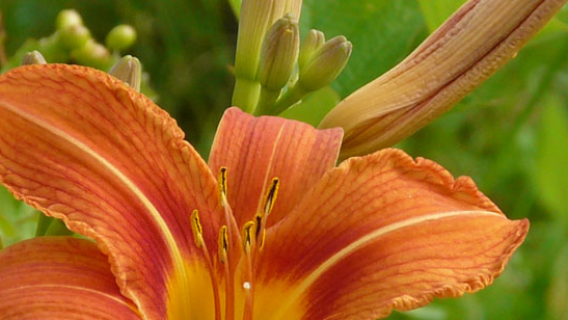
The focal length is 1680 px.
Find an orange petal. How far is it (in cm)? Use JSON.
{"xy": [101, 170], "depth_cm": 31.7}
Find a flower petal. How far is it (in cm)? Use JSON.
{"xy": [381, 246], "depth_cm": 32.9}
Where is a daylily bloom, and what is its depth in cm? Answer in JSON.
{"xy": [231, 281], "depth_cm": 33.9}
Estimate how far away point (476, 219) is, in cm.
32.8
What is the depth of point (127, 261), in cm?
31.6
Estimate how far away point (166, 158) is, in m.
0.324
